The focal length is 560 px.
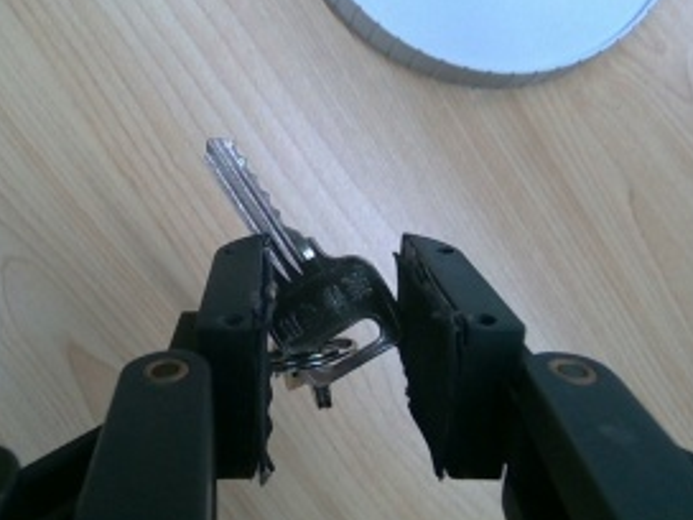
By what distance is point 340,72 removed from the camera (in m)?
0.23

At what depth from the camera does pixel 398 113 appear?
9.36 inches

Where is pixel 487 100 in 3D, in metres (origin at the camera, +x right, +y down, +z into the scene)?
(0.060, -0.069, 0.245)

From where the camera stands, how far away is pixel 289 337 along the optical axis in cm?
10.1

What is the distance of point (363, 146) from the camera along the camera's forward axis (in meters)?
0.23

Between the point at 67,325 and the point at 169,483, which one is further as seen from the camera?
the point at 67,325

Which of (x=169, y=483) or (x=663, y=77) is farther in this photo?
(x=663, y=77)

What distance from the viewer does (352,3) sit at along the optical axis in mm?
225

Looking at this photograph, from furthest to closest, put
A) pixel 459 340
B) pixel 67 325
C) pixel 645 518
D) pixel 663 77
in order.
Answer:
pixel 663 77 → pixel 67 325 → pixel 459 340 → pixel 645 518

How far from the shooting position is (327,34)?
23.4 cm

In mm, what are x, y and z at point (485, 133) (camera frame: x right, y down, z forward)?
(59, -54, 244)

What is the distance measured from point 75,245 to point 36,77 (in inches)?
2.78

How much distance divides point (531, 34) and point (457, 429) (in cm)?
20.6

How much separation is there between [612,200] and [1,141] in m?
0.26

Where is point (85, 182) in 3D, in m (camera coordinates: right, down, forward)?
(-0.105, -0.031, 0.212)

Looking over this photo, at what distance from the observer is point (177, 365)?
2.76 inches

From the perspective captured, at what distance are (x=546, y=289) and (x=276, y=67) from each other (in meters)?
0.15

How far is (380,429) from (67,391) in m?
0.13

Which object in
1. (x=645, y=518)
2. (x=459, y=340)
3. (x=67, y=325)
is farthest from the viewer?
(x=67, y=325)

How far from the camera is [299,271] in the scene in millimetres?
107

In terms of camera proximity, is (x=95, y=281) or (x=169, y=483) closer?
(x=169, y=483)

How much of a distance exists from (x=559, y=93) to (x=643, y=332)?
4.33 inches

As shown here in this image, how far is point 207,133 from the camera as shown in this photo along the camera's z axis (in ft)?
0.73
